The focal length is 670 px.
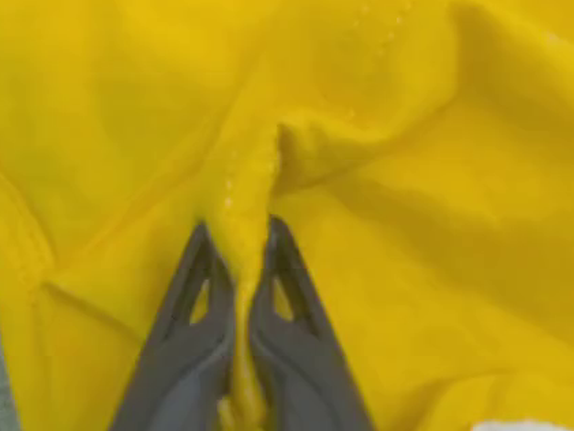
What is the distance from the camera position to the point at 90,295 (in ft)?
0.356

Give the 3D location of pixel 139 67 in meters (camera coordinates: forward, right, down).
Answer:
(0.120, -0.027, -0.028)

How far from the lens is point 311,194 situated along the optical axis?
0.125 m

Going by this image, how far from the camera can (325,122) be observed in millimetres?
119

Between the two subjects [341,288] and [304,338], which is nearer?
[304,338]

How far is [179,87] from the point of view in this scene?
0.394ft

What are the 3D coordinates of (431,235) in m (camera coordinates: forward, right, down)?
(0.124, 0.026, 0.003)

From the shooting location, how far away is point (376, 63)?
0.123 m

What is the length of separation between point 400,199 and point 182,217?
4.0 centimetres

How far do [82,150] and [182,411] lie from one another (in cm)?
6.3

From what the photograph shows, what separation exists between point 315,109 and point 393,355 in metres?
0.046

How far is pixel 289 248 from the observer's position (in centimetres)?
9.8

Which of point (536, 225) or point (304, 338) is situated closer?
point (304, 338)

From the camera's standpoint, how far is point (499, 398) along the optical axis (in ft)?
0.377

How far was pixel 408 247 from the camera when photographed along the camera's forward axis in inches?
4.93

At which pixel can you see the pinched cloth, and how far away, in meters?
[242,187], 0.106 meters
